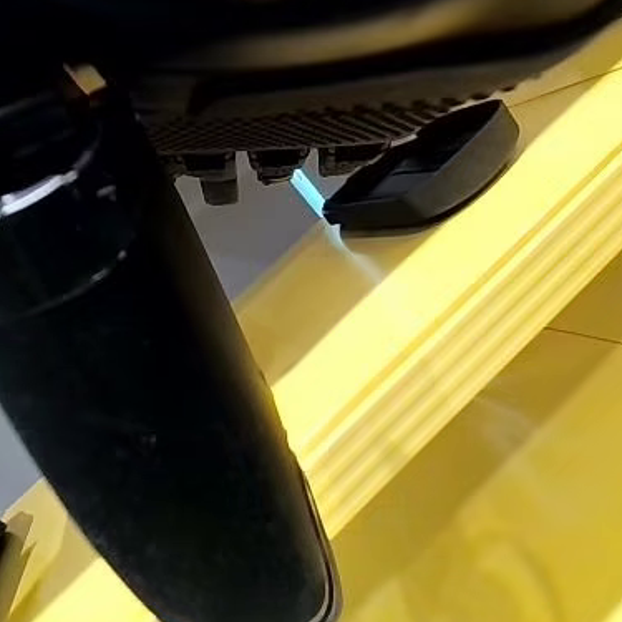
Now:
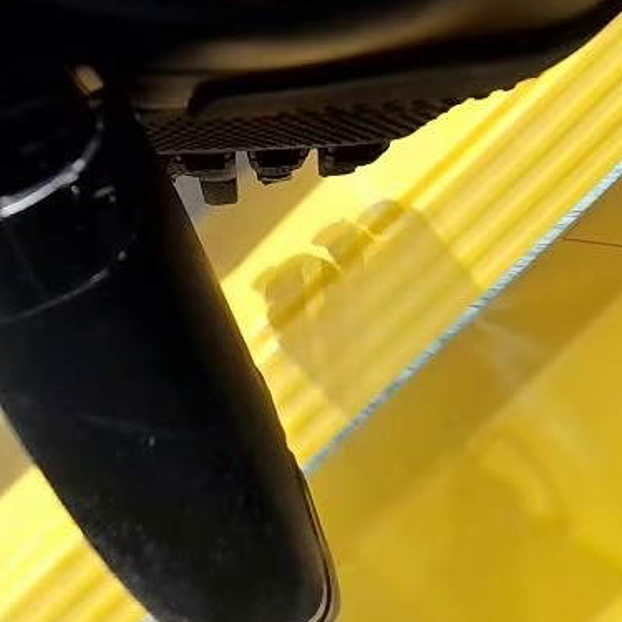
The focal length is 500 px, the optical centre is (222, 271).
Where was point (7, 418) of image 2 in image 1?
on the gripper
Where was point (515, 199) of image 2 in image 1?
[485, 348]
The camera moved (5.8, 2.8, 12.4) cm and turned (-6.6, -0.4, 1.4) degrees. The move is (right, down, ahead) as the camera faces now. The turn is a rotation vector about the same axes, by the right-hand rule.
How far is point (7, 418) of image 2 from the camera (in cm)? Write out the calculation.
Same point in image 1: it moves with the camera, so can't triangulate
Depth ≈ 6.6 cm
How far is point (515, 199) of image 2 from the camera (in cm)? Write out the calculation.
Same point in image 1: (485, 348)
Lens distortion: small
Without the rotation = (485, 348) rotated by (6.6, 0.4, -1.4) degrees = (488, 284)
Disparity in y = 284 − 199 = 85 px
Pixels from centre = 284 − 271 = 13 px
Depth = (focal length × move down − pixels from centre × move ahead) ÷ disparity = (500 × 2.8 − 13 × 12.4) ÷ 85 = (1400 − 161.2) ÷ 85 = 1238.8 ÷ 85 = 14.6 cm
